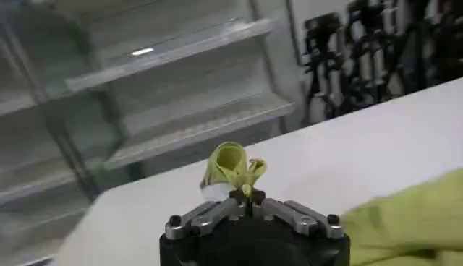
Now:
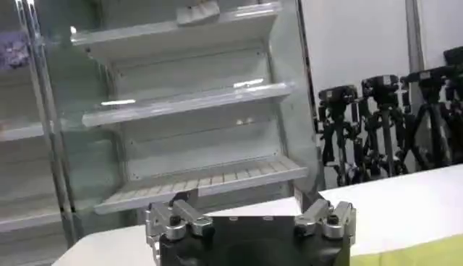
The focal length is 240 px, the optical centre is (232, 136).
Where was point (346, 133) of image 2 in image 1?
[332, 63]
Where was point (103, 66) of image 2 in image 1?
[73, 22]
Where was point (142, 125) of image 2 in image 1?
[129, 80]
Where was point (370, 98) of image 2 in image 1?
[355, 23]
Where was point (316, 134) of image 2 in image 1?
[299, 68]
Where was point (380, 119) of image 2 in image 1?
[365, 45]
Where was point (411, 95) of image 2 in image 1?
[401, 13]
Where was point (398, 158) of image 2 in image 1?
[383, 82]
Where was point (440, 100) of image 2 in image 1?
[427, 16]
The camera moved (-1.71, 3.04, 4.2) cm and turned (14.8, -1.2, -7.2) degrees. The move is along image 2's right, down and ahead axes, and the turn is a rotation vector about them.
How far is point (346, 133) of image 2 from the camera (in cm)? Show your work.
In image 1: (332, 63)
Lens distortion: small
Corrected for the turn = (332, 63) rotated by (-14.8, 1.2, 7.2) degrees = (338, 139)
Disparity in x = 338 - 346 = -8 px, too small to triangulate
Depth ~ 111.0 cm
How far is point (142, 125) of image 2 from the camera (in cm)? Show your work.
In image 1: (129, 80)
Lens distortion: small
Corrected for the turn = (129, 80) rotated by (-14.8, 1.2, 7.2) degrees = (142, 131)
Disparity in y = 131 - 125 = 6 px, too small to triangulate
Depth ~ 132.6 cm
